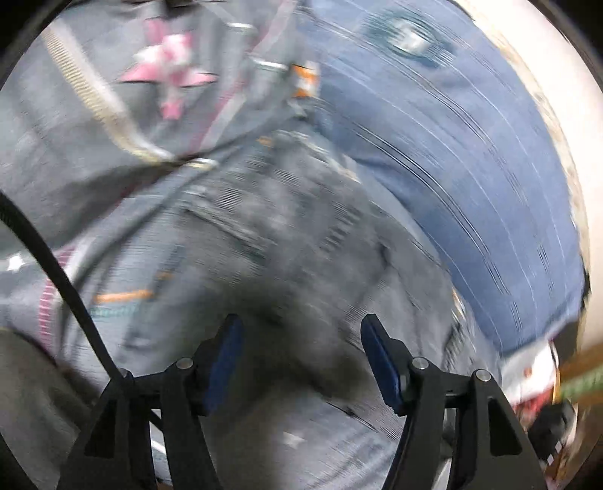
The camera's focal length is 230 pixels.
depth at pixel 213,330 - 14.5 cm
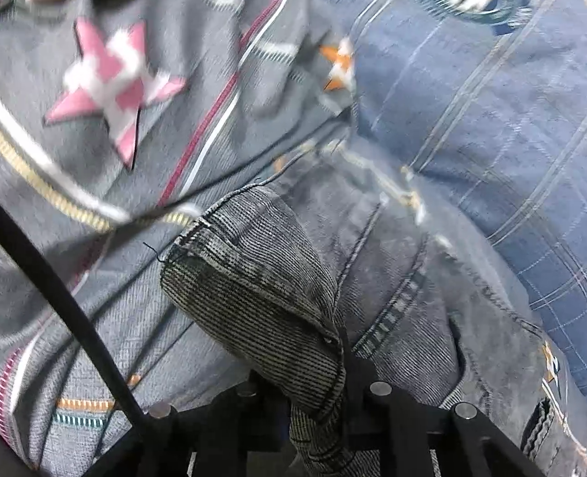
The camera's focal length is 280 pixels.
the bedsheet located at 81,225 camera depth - 12.7 cm
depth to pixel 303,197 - 19.9 cm
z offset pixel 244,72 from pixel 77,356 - 10.7 cm
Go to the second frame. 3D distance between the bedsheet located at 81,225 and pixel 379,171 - 30.8 cm
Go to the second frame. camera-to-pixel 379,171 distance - 32.4 cm
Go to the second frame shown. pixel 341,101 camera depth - 35.4 cm
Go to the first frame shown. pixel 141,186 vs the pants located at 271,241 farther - the pants located at 271,241
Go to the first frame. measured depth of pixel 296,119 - 35.8 cm
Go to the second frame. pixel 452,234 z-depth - 30.8 cm
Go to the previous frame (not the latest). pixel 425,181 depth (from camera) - 39.8 cm
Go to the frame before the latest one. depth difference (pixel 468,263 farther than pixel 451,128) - 13.1 cm
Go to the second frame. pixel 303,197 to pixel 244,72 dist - 13.5 cm
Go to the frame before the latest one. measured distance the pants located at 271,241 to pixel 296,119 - 28.4 cm
